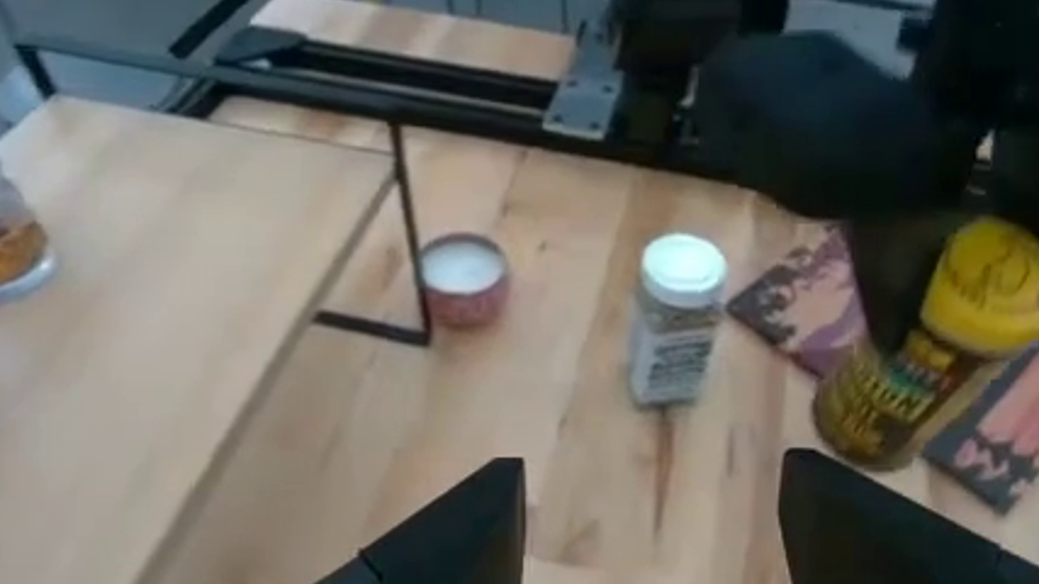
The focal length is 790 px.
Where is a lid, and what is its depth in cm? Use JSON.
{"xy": [682, 256], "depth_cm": 42.6}
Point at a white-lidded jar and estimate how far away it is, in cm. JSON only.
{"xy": [675, 317], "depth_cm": 42.7}
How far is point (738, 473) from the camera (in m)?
0.469
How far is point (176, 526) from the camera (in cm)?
27.3
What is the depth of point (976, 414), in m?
0.496
